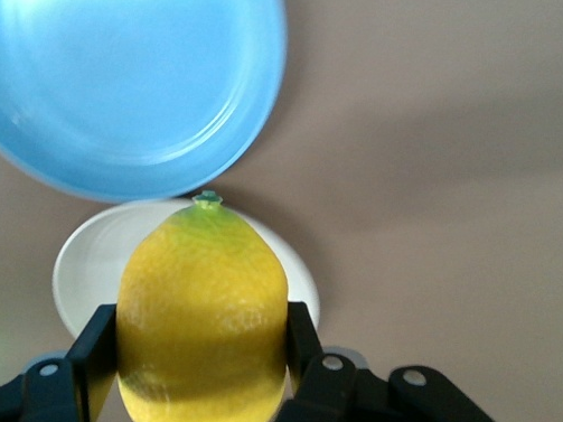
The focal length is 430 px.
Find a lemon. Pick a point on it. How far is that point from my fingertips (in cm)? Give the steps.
Where the fingertips would meet: pixel (202, 319), depth ≈ 16.4 cm
Lemon: pixel (202, 305), depth ≈ 12.0 cm
Ahead = object depth - fingertip depth = 12.0 - 16.4 = -4.4 cm
Right of the fingertips ≈ 0.3 cm
Down from the fingertips ≈ -2.0 cm
Distance = √(ahead² + right² + down²) = √((-4.4)² + 0.3² + (-2.0)²) = 4.8 cm
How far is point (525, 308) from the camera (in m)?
0.31
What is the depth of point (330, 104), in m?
0.26
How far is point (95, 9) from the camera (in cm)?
23.4
